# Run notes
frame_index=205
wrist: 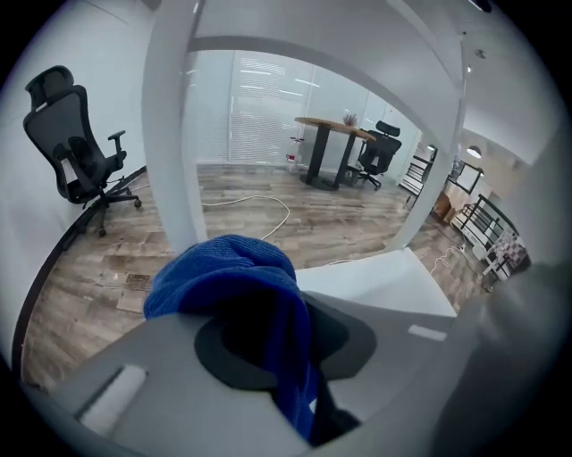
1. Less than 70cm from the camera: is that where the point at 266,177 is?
No
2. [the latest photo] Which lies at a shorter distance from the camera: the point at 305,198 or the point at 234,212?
The point at 234,212
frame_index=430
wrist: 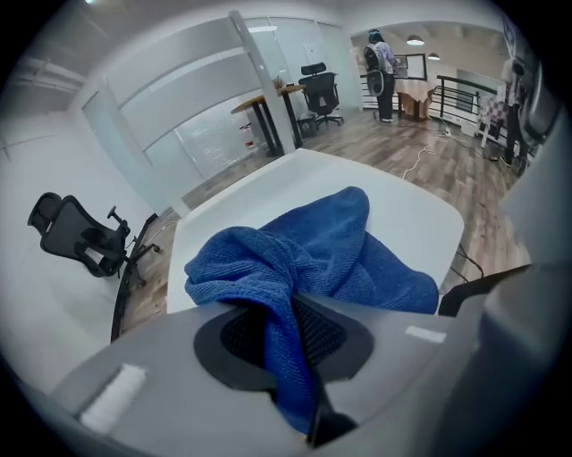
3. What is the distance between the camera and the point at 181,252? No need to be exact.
Approximately 21cm
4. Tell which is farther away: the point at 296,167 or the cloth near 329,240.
The point at 296,167
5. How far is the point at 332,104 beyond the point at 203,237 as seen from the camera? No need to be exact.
Approximately 148cm
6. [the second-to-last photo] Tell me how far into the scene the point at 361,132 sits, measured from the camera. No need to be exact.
Approximately 106cm
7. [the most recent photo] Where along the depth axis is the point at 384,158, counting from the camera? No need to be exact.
Approximately 97cm
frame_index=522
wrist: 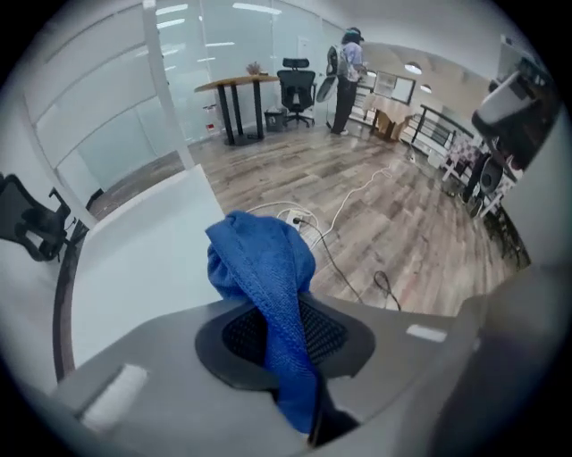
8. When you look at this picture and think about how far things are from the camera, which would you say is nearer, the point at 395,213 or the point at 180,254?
The point at 180,254
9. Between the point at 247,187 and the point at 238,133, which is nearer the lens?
The point at 247,187
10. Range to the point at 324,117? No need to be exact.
Approximately 275cm
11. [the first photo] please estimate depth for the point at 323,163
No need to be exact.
Approximately 234cm
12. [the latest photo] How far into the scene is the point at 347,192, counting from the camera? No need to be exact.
Approximately 95cm
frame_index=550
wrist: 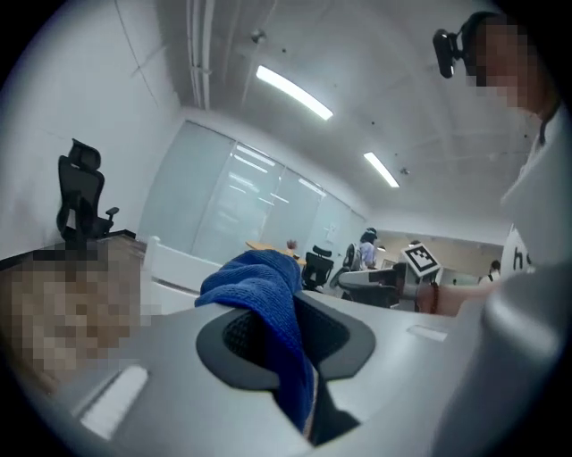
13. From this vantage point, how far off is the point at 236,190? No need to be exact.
Approximately 242cm
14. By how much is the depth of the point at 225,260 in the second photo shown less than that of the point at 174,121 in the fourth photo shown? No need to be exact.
162cm
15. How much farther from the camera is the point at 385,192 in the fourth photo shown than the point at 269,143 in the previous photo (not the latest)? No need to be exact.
202cm
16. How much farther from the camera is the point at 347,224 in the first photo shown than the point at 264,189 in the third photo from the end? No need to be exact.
84cm
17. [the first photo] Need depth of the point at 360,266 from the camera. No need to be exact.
Approximately 18cm
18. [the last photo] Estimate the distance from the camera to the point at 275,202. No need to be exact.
Approximately 273cm
